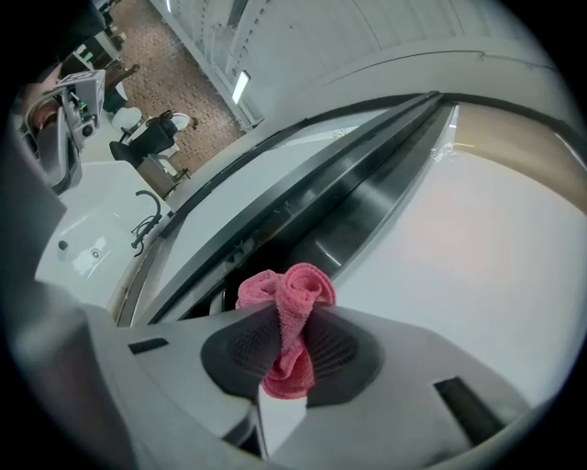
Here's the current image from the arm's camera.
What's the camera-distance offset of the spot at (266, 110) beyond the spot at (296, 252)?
about 191.7 centimetres

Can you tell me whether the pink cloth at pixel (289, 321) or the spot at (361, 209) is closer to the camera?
the pink cloth at pixel (289, 321)

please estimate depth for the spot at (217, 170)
about 203.8 centimetres

